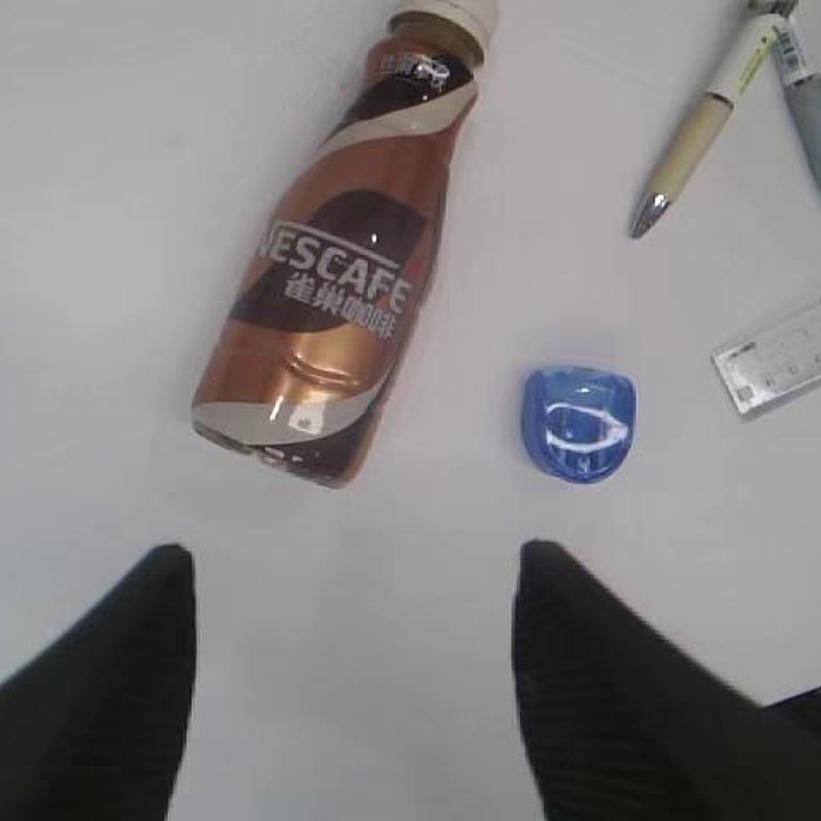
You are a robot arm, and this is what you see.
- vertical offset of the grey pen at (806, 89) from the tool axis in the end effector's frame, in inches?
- Up by 2.4 inches.
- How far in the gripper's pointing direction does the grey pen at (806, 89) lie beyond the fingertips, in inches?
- 8.9 inches.
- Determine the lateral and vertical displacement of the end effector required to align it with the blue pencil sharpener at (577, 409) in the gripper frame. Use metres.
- Right by 0.078 metres and down by 0.041 metres.
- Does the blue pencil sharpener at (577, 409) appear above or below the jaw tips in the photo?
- Above.
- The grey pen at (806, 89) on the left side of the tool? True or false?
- False.
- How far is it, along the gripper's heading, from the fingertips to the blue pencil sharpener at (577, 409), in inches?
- 6.6 inches.
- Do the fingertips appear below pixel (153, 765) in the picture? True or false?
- False.
